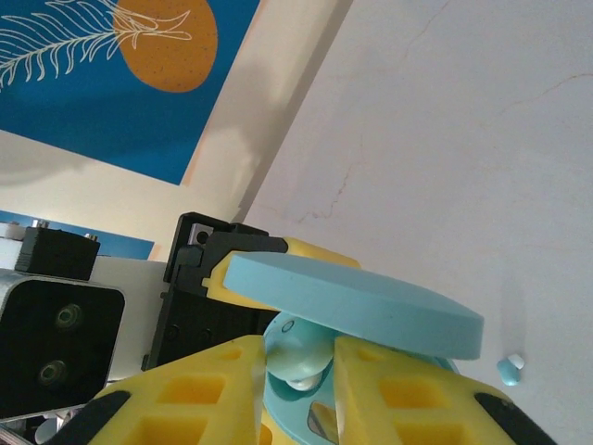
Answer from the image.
[INFO] depth to the spot at pixel (556, 69): 0.355 metres
[INFO] depth at the spot at pixel (474, 321): 0.065 metres
[INFO] farther from lens, the spot at pixel (516, 426) or the spot at pixel (464, 202): the spot at pixel (464, 202)
[INFO] farther of the spot at pixel (326, 43) and the spot at pixel (190, 382): the spot at pixel (326, 43)
[INFO] the spot at pixel (556, 69) → the spot at pixel (464, 202) length: 0.153 metres
[INFO] true distance the spot at pixel (326, 43) to the spot at pixel (515, 167): 0.449 metres
[INFO] the spot at pixel (516, 426) → the spot at pixel (190, 382) length: 0.056 metres
[INFO] depth to the spot at pixel (515, 167): 0.363 metres
